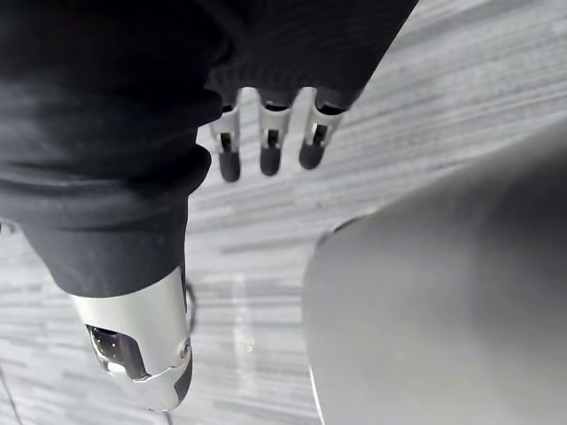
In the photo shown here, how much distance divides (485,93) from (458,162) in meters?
0.138

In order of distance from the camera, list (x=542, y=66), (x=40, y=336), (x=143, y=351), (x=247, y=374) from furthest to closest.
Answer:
1. (x=40, y=336)
2. (x=247, y=374)
3. (x=542, y=66)
4. (x=143, y=351)

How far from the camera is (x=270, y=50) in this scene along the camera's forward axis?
60 mm

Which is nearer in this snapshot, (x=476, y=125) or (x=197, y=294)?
(x=476, y=125)

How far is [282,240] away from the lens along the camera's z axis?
680mm

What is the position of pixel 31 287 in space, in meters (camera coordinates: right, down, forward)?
(-1.130, 0.296, 1.224)

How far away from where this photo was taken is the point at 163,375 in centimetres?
6.5

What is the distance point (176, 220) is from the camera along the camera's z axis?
0.191ft

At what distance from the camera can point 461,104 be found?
525 mm

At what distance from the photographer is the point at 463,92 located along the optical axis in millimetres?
524

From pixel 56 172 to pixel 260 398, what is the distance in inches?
31.02

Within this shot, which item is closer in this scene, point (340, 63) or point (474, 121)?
point (340, 63)

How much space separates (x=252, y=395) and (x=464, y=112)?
2.652ft

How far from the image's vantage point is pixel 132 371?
0.215 feet

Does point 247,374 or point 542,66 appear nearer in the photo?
point 542,66

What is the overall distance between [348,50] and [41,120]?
0.219 feet

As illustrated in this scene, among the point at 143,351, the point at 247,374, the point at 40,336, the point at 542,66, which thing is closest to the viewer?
the point at 143,351

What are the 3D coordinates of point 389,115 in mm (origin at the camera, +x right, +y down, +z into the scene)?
(246, -235, 583)

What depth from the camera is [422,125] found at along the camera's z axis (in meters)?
0.553

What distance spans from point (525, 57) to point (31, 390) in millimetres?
2021

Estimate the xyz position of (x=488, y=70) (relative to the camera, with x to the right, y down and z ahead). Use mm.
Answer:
(407, -294, 508)

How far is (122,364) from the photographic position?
0.063 meters

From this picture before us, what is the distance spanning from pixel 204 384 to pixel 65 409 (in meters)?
0.760
